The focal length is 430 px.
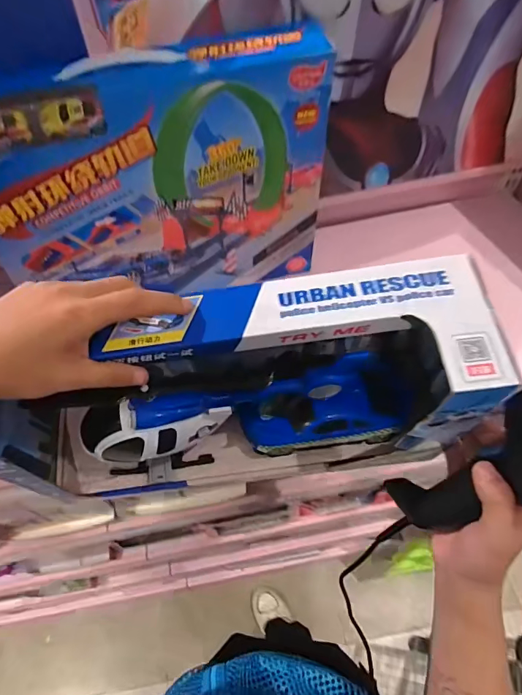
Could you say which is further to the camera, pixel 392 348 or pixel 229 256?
pixel 229 256

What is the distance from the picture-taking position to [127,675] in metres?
1.293

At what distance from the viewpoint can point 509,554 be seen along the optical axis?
1.084 feet

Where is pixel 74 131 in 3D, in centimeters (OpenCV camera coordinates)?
(-18.2, -20.5, 42.8)

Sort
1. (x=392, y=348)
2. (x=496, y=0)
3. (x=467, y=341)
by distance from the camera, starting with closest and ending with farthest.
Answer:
(x=467, y=341) < (x=392, y=348) < (x=496, y=0)

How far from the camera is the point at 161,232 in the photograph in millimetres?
536

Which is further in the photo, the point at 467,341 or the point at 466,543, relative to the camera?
the point at 466,543

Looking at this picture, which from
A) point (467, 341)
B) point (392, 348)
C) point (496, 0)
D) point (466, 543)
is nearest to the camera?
point (467, 341)

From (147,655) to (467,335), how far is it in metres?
1.539

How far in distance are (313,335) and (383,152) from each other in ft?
1.326

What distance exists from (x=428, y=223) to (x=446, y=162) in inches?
4.38

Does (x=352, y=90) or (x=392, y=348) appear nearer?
(x=392, y=348)

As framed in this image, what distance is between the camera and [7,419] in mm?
356

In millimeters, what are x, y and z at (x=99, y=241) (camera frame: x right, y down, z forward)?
(-197, -124, 523)

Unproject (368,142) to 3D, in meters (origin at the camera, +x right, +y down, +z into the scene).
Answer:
(0.137, -0.260, 0.600)

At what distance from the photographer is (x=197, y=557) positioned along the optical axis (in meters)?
1.111

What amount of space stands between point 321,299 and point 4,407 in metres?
0.281

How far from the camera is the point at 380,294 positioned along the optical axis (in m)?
0.328

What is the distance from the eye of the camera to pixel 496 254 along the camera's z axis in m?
0.671

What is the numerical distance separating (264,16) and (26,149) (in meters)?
0.272

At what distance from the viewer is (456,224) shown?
71.5cm

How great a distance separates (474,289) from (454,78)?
0.372 metres

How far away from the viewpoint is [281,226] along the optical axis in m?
0.580
